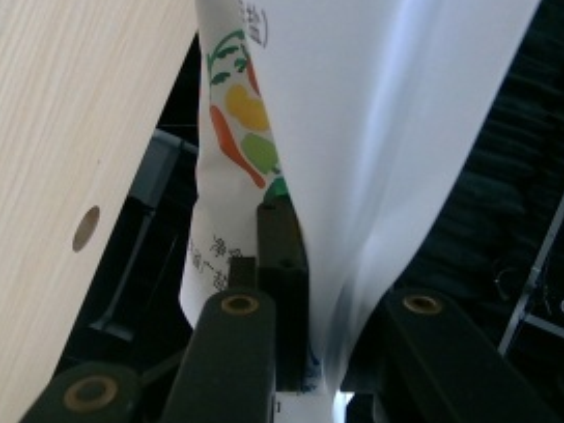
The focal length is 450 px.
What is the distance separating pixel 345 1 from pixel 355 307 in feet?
0.164

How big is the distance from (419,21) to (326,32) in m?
0.013

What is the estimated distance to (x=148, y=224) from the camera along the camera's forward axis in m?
1.478

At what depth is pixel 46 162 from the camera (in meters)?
0.310

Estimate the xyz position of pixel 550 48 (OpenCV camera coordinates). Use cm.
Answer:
(95.5, -58.0, 161.9)

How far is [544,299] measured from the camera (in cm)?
161.2

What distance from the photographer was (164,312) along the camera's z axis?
121.0 centimetres

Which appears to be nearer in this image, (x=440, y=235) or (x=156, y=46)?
(x=156, y=46)

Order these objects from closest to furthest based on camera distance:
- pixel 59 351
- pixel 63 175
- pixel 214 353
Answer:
pixel 214 353 < pixel 63 175 < pixel 59 351

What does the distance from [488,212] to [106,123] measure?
154.0 cm

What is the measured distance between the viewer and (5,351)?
1.207ft

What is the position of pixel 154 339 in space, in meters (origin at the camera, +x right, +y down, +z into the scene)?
(-0.347, 0.346, 1.216)

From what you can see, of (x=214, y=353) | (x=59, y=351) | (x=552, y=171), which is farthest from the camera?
(x=552, y=171)

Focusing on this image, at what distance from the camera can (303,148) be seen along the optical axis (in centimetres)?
7.5

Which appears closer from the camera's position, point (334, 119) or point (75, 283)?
point (334, 119)

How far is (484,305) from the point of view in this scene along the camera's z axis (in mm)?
1643

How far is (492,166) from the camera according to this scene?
1.619m

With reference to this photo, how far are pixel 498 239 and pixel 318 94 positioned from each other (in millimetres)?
1744

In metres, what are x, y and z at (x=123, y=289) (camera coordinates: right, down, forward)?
(-0.541, 0.265, 1.519)

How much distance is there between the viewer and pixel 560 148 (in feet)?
5.272

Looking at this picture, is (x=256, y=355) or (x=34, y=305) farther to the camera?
(x=34, y=305)

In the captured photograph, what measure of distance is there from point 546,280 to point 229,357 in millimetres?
1828

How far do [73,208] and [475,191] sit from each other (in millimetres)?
1514
